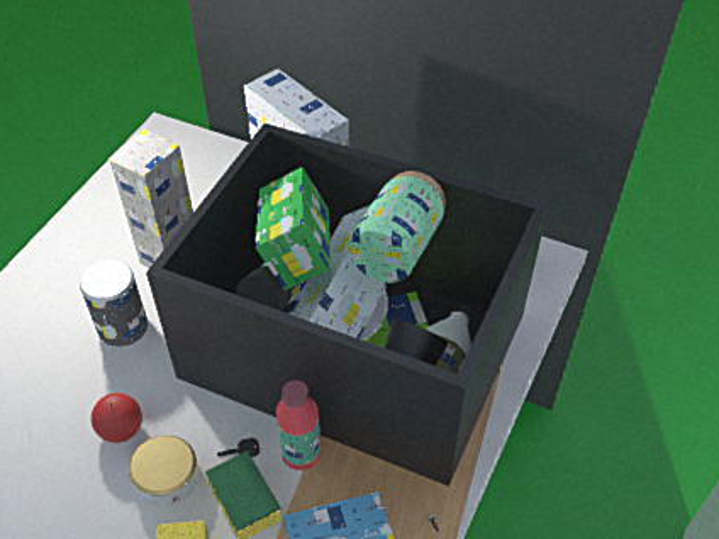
Q1. Tell me the distance between the camera and the jar at [397, 227]. No need to be exact.
A1. About 1.03 m

Q2. Camera-to-bottle at [299, 427] range? No need to be exact.
A2. About 1.02 m

Q3. Could you tell me how far apart the box at [151, 192] and the jar at [397, 227] really are? No need to be exact.
A3. About 0.36 m

Q4. distance between the can at [163, 470] and the bottle at [299, 427]? No need to be exact.
A4. About 0.19 m

